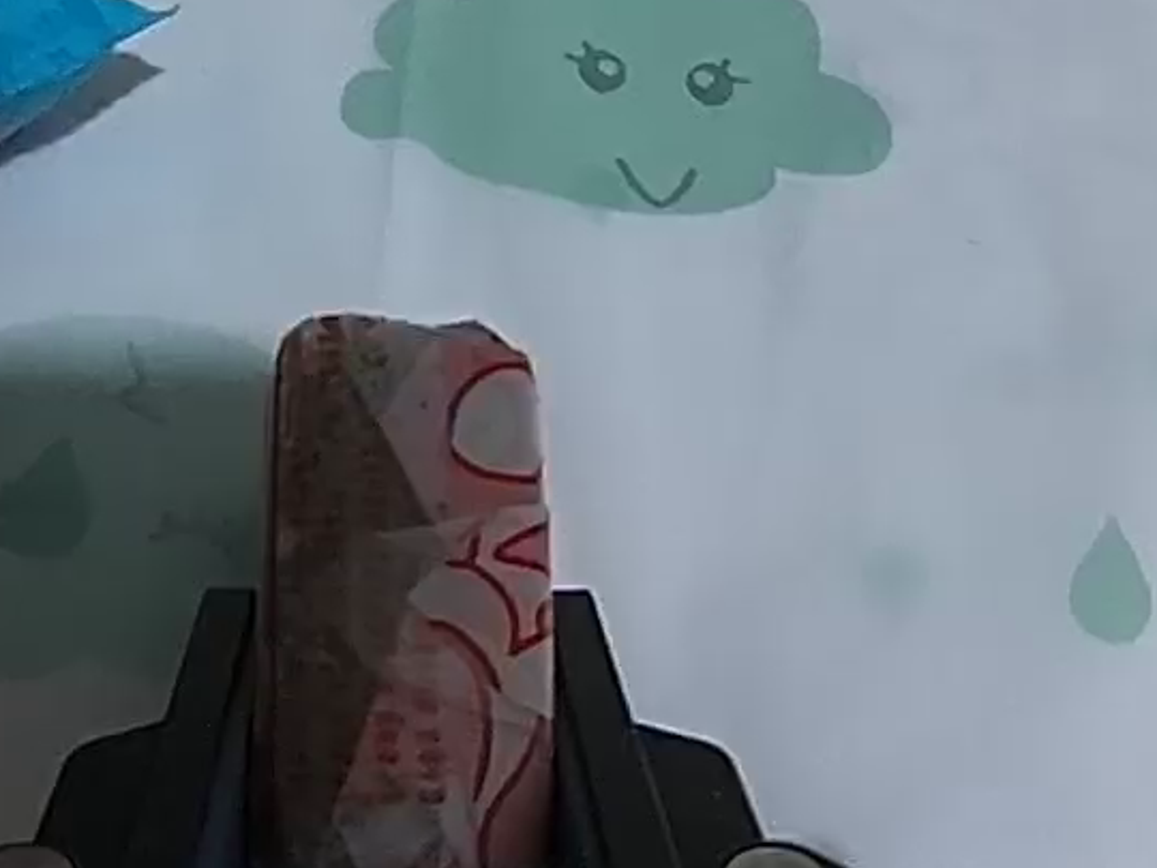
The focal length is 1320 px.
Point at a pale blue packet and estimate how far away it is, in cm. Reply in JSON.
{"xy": [16, 31], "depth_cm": 14.6}
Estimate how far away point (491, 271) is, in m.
0.15
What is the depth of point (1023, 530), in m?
0.13
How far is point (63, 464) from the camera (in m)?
0.14
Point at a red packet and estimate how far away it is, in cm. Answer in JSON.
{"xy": [410, 669], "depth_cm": 10.2}
